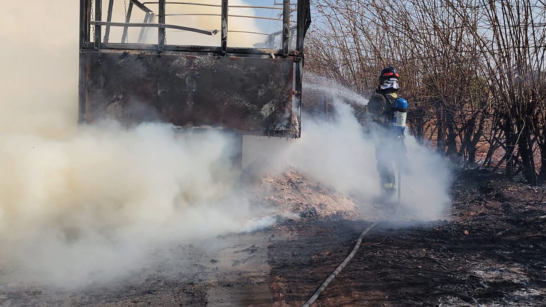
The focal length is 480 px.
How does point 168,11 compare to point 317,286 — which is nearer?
point 317,286

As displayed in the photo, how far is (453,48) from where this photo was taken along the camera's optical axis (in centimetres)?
783

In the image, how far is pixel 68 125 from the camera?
5.86 meters

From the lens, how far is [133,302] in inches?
132

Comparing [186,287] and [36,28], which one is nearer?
[186,287]

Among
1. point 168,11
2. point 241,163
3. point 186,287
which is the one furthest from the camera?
point 168,11

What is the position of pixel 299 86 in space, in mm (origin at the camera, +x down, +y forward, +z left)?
(-795, 5703, -308)

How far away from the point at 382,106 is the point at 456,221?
7.20 feet

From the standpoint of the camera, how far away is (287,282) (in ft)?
12.5

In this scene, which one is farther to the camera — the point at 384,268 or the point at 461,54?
the point at 461,54

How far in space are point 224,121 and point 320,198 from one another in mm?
2075

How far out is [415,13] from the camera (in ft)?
28.5

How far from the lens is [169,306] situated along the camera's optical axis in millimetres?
3321

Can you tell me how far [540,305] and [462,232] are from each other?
2.02 meters

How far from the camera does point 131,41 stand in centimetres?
1017

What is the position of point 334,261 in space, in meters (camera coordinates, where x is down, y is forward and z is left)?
(0.96, 4.30, -0.55)

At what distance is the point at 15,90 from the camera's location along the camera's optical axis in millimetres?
8486

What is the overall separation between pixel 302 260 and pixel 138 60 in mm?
2947

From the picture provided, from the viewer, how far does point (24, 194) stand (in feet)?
15.5

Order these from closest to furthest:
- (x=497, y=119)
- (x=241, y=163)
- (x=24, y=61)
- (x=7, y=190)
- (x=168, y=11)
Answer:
1. (x=7, y=190)
2. (x=241, y=163)
3. (x=497, y=119)
4. (x=24, y=61)
5. (x=168, y=11)

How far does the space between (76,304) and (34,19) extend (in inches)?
366

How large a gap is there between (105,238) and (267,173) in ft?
9.29

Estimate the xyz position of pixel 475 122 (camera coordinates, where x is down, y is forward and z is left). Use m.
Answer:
(-0.56, 8.62, -3.61)
